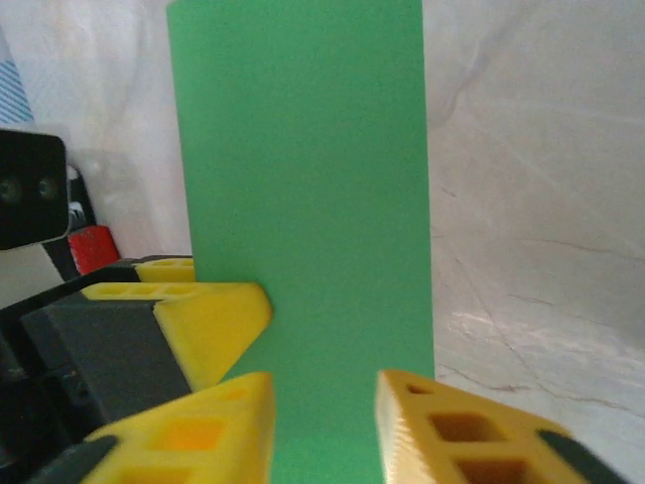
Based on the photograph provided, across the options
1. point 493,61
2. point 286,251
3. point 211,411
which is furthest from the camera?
point 286,251

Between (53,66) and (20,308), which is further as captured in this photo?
(53,66)

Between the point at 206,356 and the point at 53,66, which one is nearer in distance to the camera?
the point at 206,356

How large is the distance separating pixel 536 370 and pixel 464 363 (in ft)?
0.075

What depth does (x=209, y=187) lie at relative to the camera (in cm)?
15.1

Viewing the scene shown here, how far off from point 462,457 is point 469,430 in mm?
16

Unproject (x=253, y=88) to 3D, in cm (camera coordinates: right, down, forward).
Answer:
(-2.2, -5.3, 13.4)

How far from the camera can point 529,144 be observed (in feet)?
0.303

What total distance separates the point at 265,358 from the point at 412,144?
0.100 meters

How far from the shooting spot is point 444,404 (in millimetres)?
72

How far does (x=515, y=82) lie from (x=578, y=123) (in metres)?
0.017

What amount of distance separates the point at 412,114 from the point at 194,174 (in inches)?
3.37

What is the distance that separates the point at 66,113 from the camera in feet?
1.351

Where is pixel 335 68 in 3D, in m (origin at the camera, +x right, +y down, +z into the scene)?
(0.005, -0.054, 0.121)

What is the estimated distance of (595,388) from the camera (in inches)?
3.87

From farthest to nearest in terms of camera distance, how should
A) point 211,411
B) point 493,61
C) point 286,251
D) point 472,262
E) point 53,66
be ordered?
point 53,66, point 286,251, point 472,262, point 493,61, point 211,411

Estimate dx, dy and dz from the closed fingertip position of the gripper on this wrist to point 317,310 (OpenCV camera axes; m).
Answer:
(-0.001, -0.011, 0.053)

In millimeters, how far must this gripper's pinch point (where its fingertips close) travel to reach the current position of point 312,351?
58

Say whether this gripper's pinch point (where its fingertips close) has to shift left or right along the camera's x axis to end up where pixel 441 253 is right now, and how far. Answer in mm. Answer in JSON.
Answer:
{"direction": "right", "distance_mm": 36}

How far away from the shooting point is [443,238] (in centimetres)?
11.8

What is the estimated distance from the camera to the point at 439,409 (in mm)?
71

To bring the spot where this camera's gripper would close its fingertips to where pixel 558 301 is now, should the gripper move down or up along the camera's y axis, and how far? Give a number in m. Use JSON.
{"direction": "up", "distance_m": 0.020}

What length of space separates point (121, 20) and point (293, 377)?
0.234 meters

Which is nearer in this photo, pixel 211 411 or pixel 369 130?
pixel 211 411

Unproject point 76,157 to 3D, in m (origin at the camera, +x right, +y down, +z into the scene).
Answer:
(-0.273, -0.096, 0.442)

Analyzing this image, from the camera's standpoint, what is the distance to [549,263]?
0.097 metres

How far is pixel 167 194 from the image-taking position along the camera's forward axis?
0.269 meters
